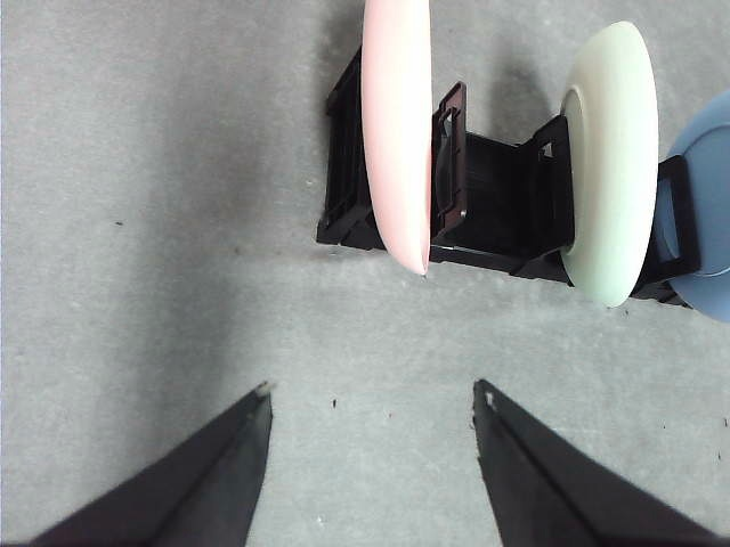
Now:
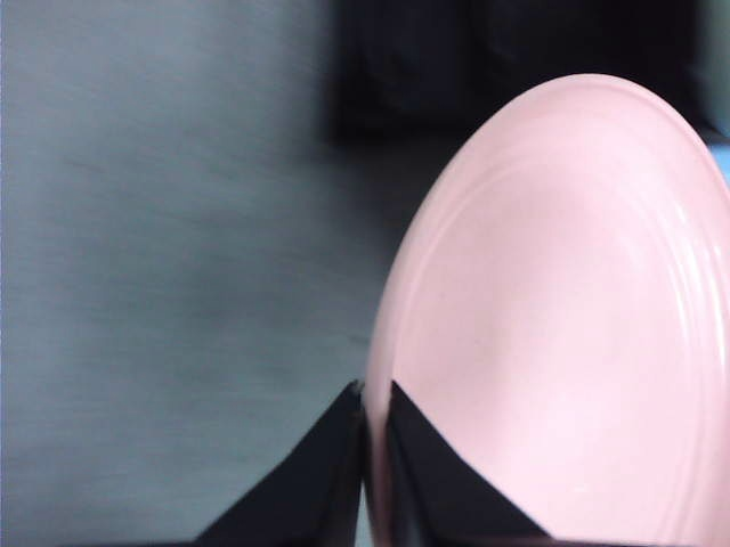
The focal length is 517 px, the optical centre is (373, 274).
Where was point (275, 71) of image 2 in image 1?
[293, 183]
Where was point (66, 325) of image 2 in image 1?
[94, 360]
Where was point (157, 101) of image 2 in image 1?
[199, 188]
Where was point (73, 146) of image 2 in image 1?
[122, 209]
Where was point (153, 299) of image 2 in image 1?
[174, 347]
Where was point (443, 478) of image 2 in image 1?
on the gripper
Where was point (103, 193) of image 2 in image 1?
[143, 252]
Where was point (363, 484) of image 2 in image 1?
on the gripper
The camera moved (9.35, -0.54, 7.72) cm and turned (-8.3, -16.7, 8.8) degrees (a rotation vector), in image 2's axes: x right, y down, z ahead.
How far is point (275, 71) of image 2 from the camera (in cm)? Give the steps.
Match in image 1: (293, 183)
Lens distortion: small
Without the rotation = (293, 183) rotated by (8.3, 16.7, -8.8) degrees = (425, 106)
Shift in x = 425 - 275 = 150 px
Pixels from centre = 425 - 373 = 52 px
Depth = (focal length * move right - pixels from centre * move ahead) / shift = (517 * 9.35 - 52 * 7.72) / 150 = (4833.95 - 401.44) / 150 = 4432.51 / 150 = 29.6 cm
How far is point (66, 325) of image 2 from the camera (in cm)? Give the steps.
Match in image 1: (94, 360)
Lens distortion: small
Without the rotation = (94, 360) rotated by (8.3, 16.7, -8.8) degrees = (278, 305)
Shift in x = 278 - 66 = 212 px
Pixels from centre = 278 - 373 = -95 px
Depth = (focal length * move right - pixels from centre * move ahead) / shift = (517 * 9.35 - (-95) * 7.72) / 212 = (4833.95 - (-733.4)) / 212 = 5567.35 / 212 = 26.3 cm
